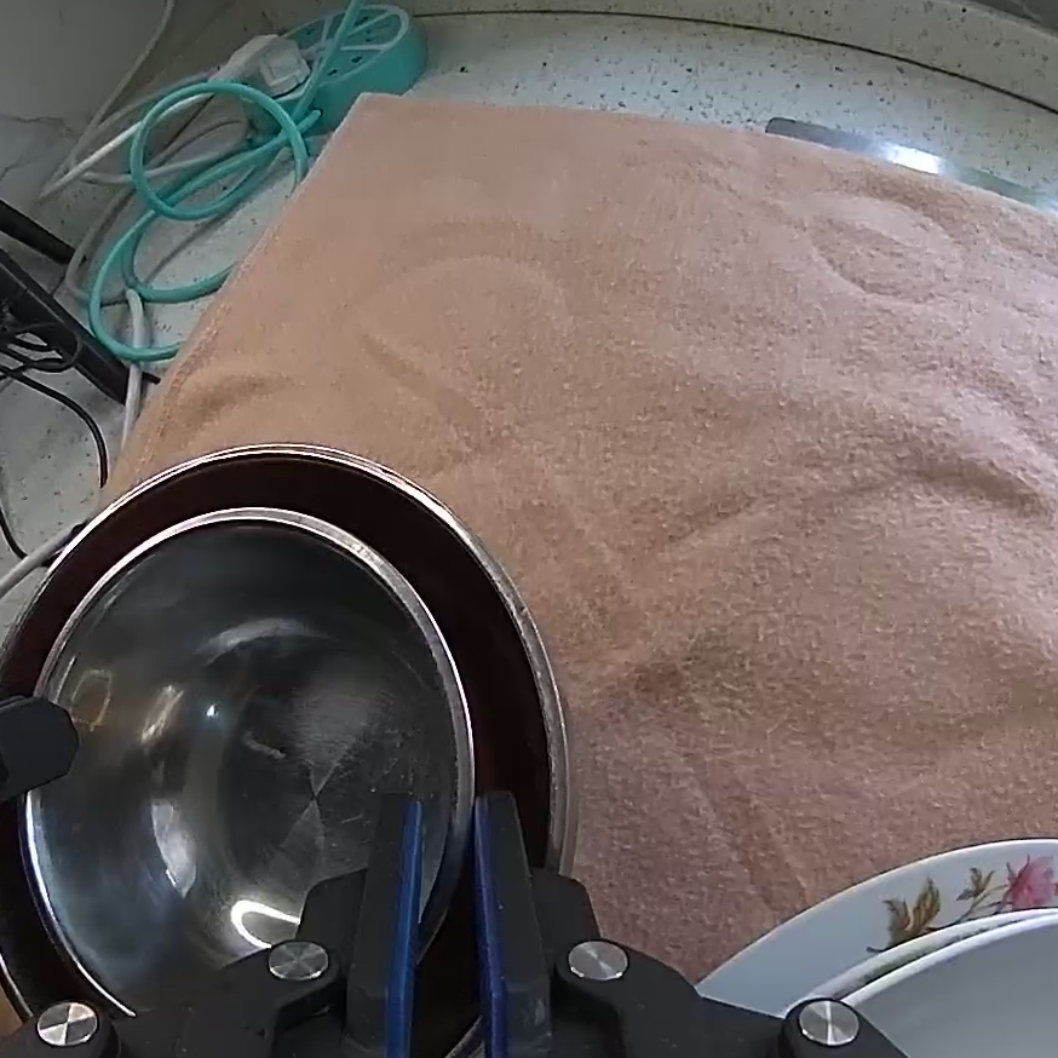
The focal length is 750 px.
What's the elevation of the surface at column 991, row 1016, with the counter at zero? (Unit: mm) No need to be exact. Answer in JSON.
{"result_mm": 21}

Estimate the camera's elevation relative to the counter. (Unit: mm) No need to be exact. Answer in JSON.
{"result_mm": 185}

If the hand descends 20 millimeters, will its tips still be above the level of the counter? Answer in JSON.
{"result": true}

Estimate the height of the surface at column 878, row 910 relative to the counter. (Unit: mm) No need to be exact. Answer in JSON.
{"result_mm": 25}

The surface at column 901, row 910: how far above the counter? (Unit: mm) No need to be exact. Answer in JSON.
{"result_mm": 25}

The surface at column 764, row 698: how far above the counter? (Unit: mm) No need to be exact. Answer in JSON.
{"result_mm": 0}

